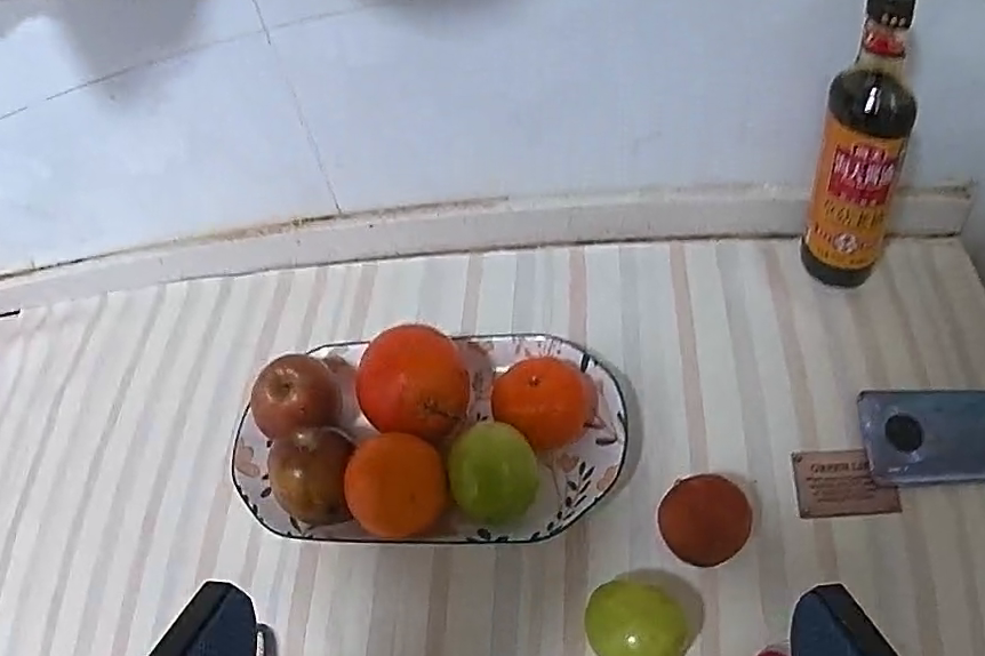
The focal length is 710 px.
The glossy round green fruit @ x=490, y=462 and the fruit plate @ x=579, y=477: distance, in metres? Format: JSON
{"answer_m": 0.069}
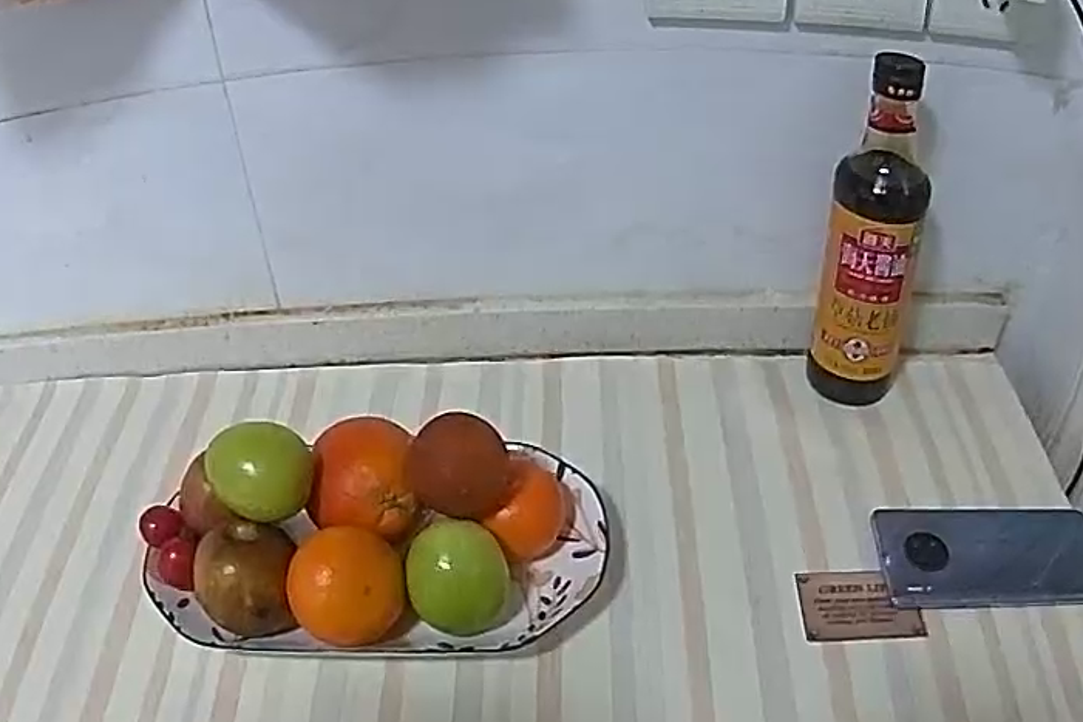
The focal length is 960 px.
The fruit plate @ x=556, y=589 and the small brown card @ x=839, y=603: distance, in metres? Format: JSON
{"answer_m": 0.166}
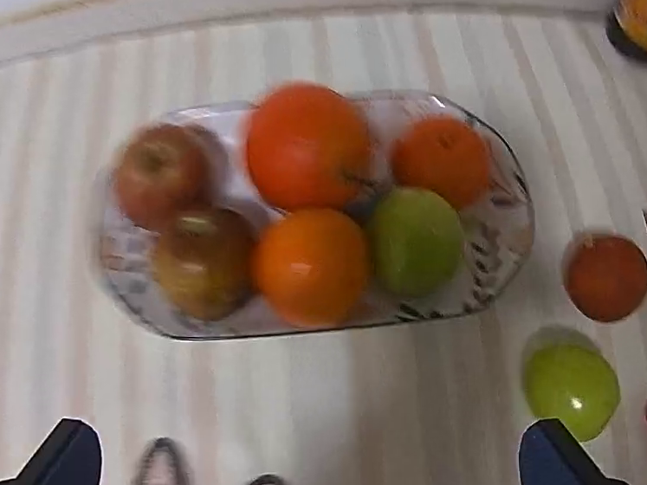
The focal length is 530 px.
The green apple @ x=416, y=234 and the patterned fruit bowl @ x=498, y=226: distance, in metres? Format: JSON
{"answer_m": 0.081}
